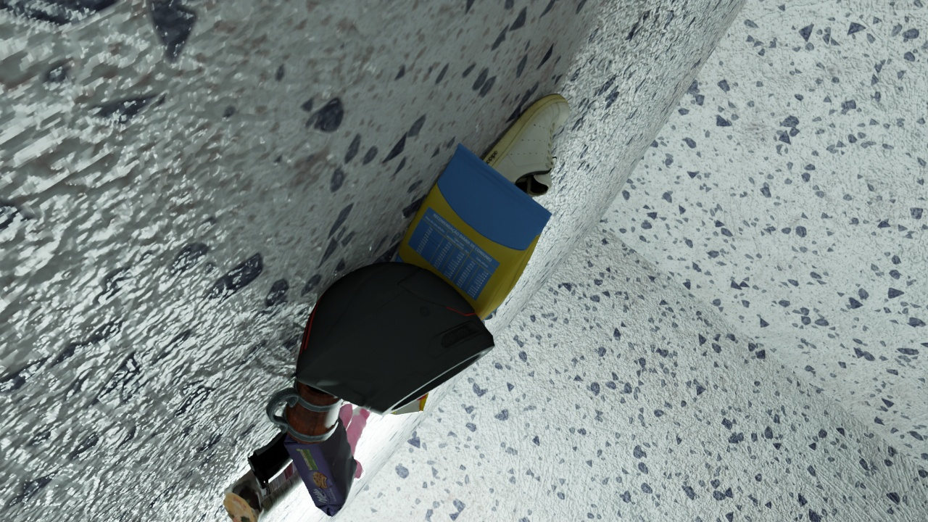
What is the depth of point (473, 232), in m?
0.845
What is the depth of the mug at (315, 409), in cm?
95.2
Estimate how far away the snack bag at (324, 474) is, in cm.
106.9
